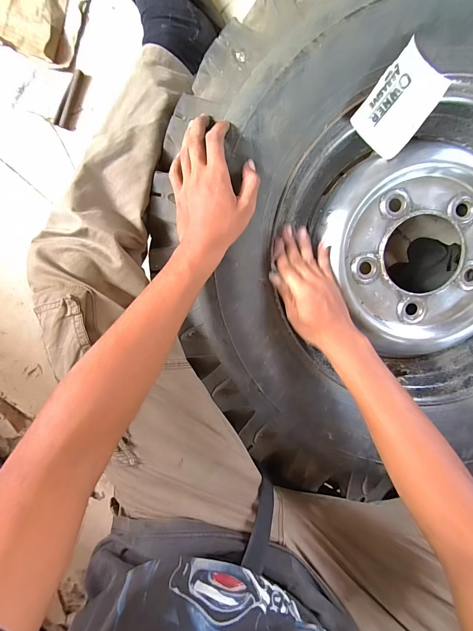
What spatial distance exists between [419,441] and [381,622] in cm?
21.6

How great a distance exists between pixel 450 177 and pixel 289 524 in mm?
514

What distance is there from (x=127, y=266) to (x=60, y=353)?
12.3 centimetres

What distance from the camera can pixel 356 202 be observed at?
425mm

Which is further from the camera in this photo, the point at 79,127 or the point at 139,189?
the point at 79,127

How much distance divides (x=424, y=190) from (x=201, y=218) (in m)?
0.323

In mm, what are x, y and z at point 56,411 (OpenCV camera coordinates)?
(-142, 75, 240)

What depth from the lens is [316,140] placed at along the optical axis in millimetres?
398

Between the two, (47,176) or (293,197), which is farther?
(47,176)

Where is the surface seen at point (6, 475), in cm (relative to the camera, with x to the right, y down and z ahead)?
(-16.2, 11.2, 21.5)

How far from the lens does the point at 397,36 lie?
351 millimetres

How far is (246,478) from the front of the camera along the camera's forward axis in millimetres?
392

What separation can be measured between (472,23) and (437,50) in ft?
0.121

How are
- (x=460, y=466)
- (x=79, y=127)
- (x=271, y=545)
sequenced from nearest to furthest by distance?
(x=460, y=466), (x=271, y=545), (x=79, y=127)

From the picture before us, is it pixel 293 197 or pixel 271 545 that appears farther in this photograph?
pixel 293 197

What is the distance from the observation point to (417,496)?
0.313m

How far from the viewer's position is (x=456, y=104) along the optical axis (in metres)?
0.408

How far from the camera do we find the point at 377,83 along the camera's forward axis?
1.208ft

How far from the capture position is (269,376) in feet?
1.400

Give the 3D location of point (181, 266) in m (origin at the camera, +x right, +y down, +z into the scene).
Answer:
(-0.059, -0.052, 0.329)

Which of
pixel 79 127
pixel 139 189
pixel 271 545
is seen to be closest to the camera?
pixel 271 545

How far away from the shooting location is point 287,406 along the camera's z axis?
0.428m

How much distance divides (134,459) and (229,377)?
0.510 ft
